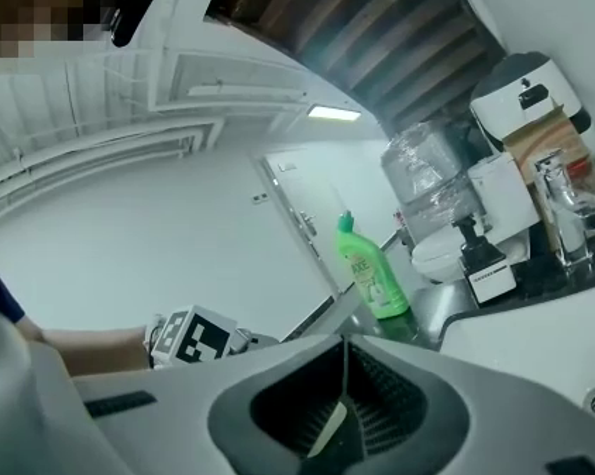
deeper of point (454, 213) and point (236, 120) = point (236, 120)
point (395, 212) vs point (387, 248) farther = point (395, 212)
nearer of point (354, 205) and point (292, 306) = point (292, 306)
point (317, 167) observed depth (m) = 3.09
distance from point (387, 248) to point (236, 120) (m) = 2.88
